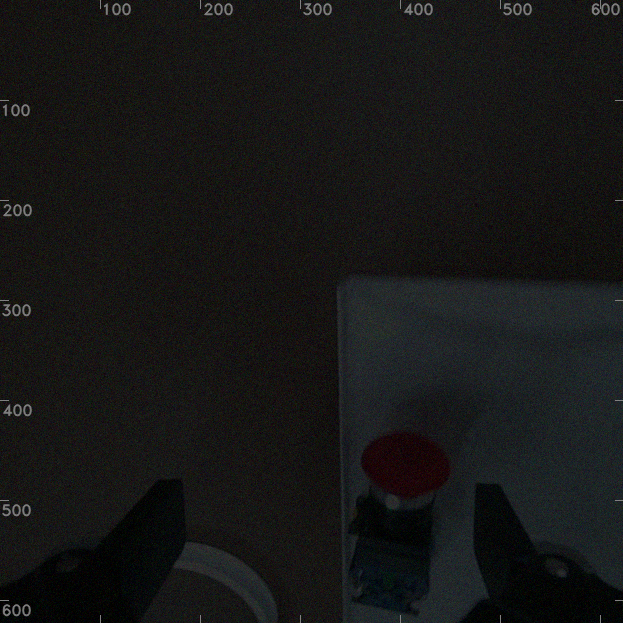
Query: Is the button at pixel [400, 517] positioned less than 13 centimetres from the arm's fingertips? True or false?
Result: true
